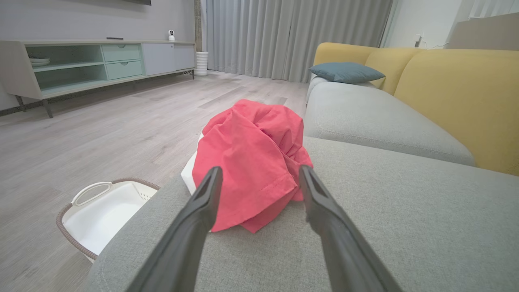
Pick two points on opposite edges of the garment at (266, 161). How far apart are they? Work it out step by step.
Physical size ≈ 16.5 cm
Edge pixels: (193, 178), (307, 153)
Apparent size = √((307 − 193)² + (178 − 153)²) = 117 px
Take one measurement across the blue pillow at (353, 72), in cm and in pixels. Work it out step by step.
Physical size ≈ 57.0 cm
Edge pixels: (312, 72), (380, 72)
Apparent size = 380 − 312 = 68 px
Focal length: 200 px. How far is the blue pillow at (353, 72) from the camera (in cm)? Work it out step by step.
Depth = focal length × physical size / apparent size = 200 × 57.0 / 68 = 167.6 cm
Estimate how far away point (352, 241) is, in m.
0.062
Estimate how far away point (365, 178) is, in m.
0.354
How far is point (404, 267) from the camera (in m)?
0.217
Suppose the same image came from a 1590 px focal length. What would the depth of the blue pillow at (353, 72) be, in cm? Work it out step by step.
Depth = focal length × physical size / apparent size = 1590 × 57.0 / 68 = 1332.8 cm
